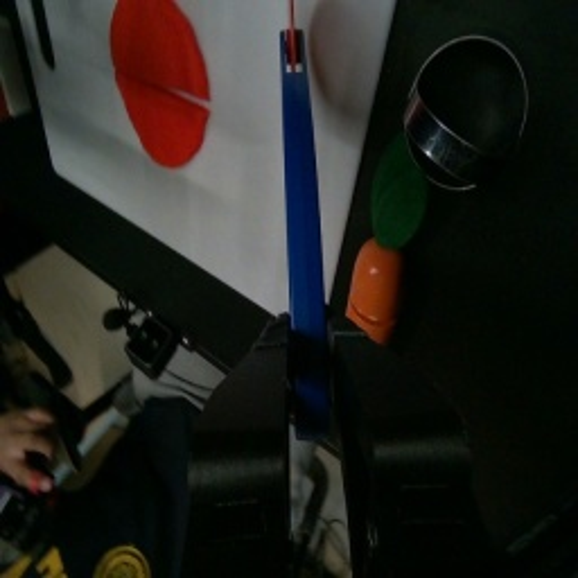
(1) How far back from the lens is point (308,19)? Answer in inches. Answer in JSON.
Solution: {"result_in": 8}
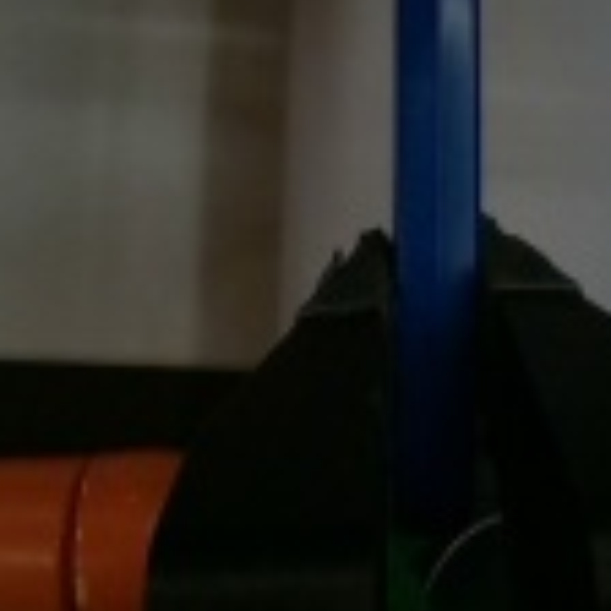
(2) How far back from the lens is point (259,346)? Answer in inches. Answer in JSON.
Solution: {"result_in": 9}
